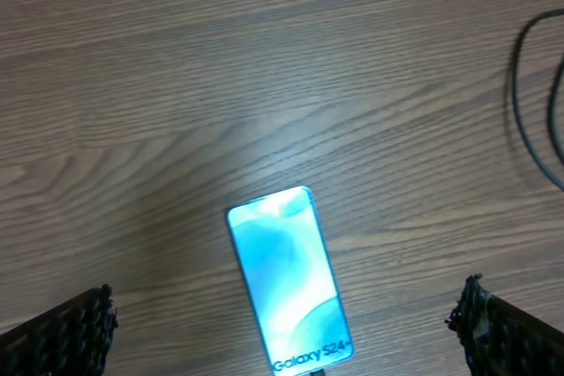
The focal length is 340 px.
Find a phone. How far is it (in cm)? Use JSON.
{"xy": [273, 222], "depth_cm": 29.0}
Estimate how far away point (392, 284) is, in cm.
30.9
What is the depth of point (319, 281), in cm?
29.3
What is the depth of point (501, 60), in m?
0.319
